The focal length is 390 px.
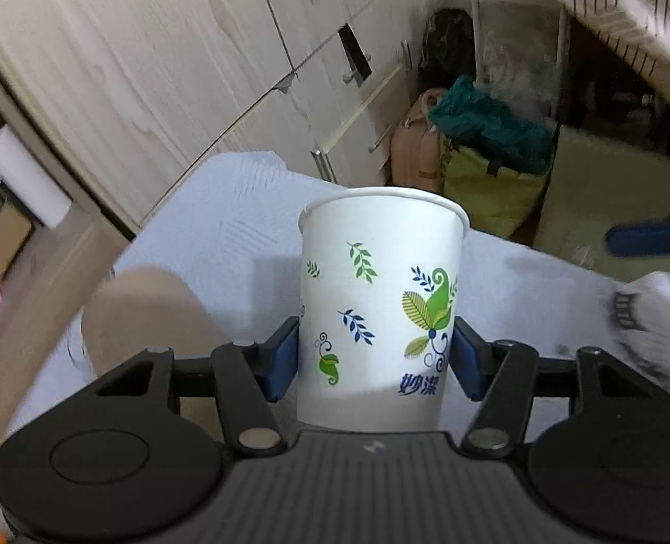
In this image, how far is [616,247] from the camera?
0.143 meters

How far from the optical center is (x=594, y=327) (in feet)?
0.580

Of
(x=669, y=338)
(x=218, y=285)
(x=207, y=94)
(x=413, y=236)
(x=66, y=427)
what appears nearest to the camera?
(x=66, y=427)

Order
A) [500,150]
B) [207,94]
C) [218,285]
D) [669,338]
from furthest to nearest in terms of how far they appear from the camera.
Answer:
[500,150]
[207,94]
[218,285]
[669,338]

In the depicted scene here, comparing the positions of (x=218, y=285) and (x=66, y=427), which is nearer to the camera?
(x=66, y=427)

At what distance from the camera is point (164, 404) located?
0.243 feet

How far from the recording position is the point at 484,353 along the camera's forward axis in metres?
0.109

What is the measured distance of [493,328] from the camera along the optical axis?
0.636 ft

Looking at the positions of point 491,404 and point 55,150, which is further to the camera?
point 55,150

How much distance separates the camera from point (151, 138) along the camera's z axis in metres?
0.469

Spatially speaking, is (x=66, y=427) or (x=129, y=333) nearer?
(x=66, y=427)

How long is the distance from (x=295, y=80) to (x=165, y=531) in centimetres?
70.5

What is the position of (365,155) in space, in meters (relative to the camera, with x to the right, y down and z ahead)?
(0.073, -0.284, 0.922)

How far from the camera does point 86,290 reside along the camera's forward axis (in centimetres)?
49.7

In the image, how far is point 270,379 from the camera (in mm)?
105

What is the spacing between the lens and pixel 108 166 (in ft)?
1.421

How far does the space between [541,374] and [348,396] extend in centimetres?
5.7

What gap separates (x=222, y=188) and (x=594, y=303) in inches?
11.02

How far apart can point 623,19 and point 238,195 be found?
0.467m

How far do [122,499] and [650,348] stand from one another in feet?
0.762

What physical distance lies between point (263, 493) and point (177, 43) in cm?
54.1

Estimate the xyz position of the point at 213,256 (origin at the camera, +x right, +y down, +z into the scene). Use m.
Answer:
(-0.087, -0.010, 0.269)

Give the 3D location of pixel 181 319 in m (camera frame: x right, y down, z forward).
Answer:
(-0.072, 0.024, 0.174)
